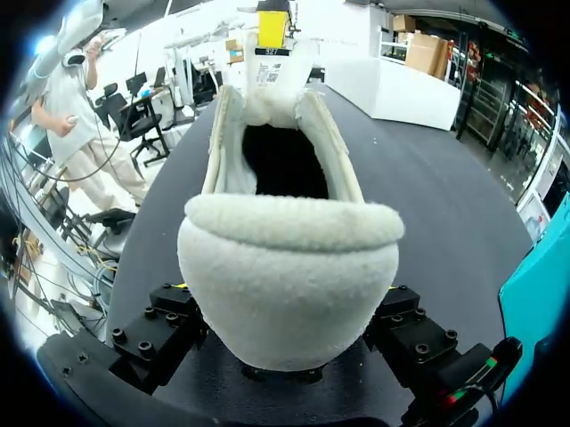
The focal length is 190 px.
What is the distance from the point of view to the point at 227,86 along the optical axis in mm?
87

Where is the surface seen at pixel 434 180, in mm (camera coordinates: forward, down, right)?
(213, -43, 220)

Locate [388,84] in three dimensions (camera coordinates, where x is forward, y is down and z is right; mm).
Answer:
(285, -261, 215)

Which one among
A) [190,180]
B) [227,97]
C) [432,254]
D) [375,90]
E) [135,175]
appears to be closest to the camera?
[227,97]

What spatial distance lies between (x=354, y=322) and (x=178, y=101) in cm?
230.4

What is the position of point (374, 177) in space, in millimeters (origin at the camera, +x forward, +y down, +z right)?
(213, -39, 110)

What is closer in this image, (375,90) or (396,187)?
(396,187)

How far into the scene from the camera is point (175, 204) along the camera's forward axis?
19.2cm

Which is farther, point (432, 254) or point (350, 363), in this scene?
point (432, 254)

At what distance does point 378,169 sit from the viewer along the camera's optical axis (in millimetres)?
224

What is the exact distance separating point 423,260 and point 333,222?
0.508 ft

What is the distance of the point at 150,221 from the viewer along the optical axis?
175 millimetres

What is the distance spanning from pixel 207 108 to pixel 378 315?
561 mm

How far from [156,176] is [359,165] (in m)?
0.291

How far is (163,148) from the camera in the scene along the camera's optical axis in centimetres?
156.5

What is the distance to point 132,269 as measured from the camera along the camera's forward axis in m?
0.135

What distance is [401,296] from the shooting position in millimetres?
65

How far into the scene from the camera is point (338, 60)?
41.6 cm

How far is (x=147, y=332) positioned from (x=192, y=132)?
0.369 meters

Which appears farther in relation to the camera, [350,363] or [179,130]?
[179,130]

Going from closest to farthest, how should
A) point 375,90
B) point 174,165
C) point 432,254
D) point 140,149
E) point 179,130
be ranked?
point 432,254
point 174,165
point 375,90
point 179,130
point 140,149

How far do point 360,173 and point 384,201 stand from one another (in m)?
0.051

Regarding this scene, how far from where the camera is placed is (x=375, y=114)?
34.4 cm
